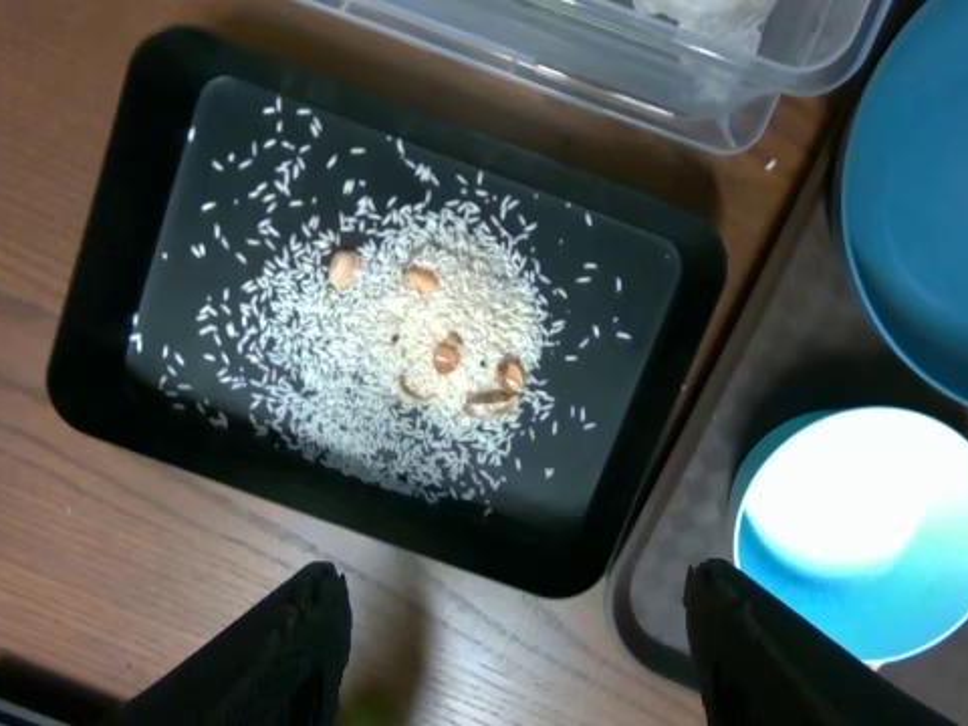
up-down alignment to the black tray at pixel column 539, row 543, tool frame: down: 159mm
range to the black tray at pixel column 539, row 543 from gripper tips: 250mm
